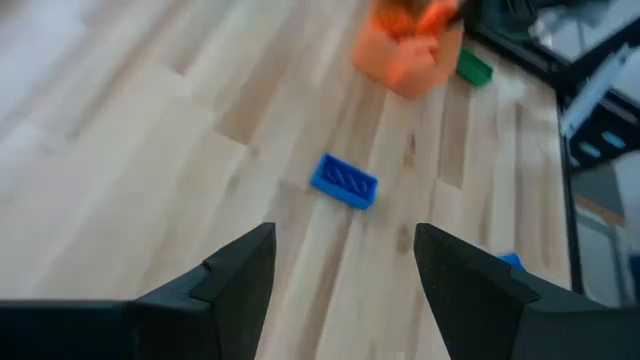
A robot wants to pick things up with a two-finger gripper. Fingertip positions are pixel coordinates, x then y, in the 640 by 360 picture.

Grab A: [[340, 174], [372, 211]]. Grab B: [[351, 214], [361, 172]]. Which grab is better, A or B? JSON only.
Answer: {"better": "B", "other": "finger_hits_object"}

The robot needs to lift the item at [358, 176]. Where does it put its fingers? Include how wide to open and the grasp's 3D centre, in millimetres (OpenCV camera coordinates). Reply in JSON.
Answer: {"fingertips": [[325, 214], [353, 158]], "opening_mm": 78, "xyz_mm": [19, 2, 349]}

